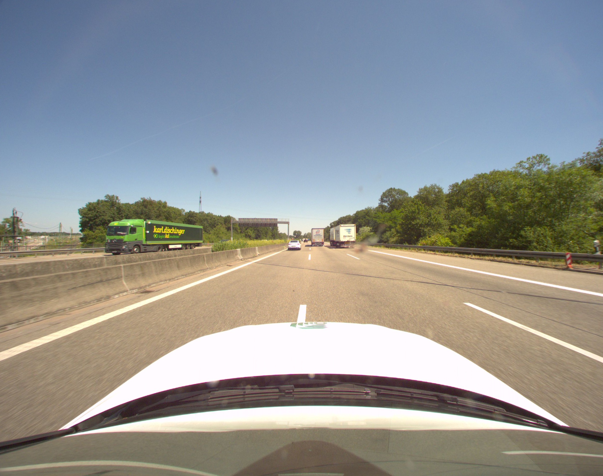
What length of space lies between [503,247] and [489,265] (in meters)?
5.87

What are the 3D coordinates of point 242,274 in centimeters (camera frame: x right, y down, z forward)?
(-277, 164, 992)

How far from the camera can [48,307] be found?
458 cm

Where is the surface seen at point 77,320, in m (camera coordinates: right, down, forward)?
(-4.38, 1.59, 4.33)

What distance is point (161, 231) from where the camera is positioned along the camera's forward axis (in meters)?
28.7

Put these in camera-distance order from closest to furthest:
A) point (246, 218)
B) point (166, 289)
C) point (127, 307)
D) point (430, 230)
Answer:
1. point (127, 307)
2. point (166, 289)
3. point (430, 230)
4. point (246, 218)

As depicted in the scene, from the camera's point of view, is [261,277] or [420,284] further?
[261,277]

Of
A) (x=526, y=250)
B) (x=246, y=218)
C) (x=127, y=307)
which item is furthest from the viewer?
(x=246, y=218)

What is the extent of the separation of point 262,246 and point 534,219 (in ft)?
75.5

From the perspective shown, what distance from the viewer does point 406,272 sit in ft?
32.3

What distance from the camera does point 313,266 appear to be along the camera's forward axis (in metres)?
12.5

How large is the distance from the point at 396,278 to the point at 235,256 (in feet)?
37.3

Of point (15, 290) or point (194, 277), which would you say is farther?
point (194, 277)

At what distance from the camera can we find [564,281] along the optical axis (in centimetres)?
743

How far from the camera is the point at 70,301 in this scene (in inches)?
197

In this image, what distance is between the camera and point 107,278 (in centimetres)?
606

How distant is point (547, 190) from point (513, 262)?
7.02 meters

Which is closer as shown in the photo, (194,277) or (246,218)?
(194,277)

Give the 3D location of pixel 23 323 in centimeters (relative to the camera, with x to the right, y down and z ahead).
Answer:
(-514, 156, 411)

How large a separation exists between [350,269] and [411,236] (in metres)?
29.3

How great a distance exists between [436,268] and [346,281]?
592 cm

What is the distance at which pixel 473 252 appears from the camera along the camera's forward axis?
62.0 ft

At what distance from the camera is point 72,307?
4.97m
